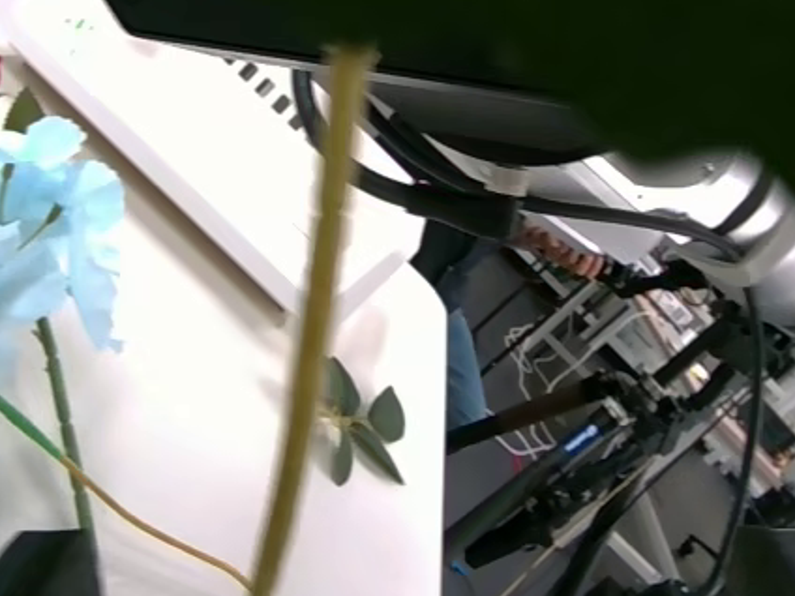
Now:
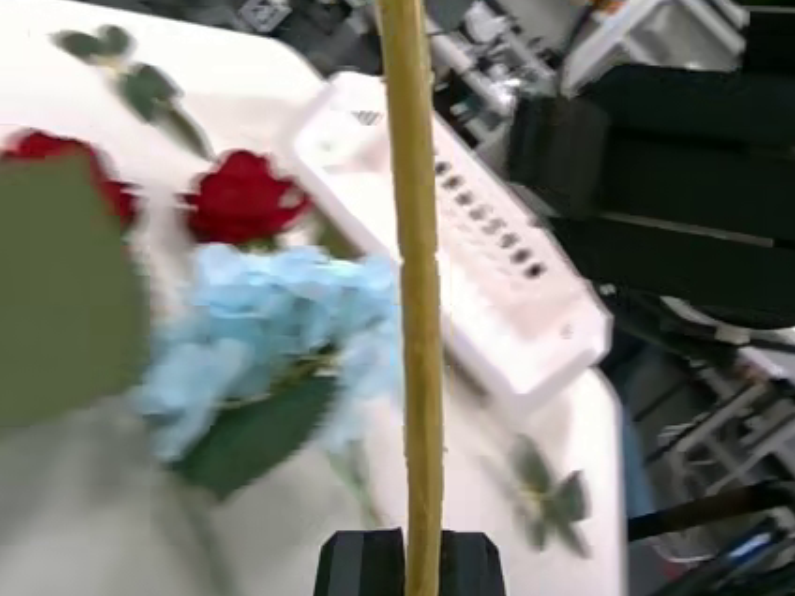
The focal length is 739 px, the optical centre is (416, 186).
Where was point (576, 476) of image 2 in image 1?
[385, 394]
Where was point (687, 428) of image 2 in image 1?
[529, 328]
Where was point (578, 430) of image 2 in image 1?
[397, 340]
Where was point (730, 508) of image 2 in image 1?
[563, 403]
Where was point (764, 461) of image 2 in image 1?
[599, 353]
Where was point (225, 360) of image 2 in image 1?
out of view
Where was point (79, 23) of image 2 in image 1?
out of view
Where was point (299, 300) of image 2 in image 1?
out of view
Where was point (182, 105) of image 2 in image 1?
out of view
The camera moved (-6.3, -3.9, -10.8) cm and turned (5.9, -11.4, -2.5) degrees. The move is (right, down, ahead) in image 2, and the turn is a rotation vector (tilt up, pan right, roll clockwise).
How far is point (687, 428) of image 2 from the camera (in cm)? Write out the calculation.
Same point in image 1: (529, 328)
Lens distortion: small
Corrected for the turn = (529, 328) rotated by (-5.9, 11.4, 2.5) degrees = (683, 427)
Disparity in x = 683 - 687 = -4 px, too small to triangulate
Depth by eye ≈ 378.3 cm
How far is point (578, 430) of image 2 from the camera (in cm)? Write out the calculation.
Same point in image 1: (397, 340)
Lens distortion: small
Corrected for the turn = (397, 340) rotated by (-5.9, 11.4, 2.5) degrees = (538, 427)
Disparity in x = 538 - 578 = -40 px
Pixels from centre = 538 - 416 = 122 px
Depth = (focal length · move right - pixels from centre · move ahead) / disparity = (739 · (-6.3) - 122 · (-10.8)) / (-40) = (-4655.7 - (-1317.6)) / (-40) = -3338.1 / (-40) = 83.5 cm
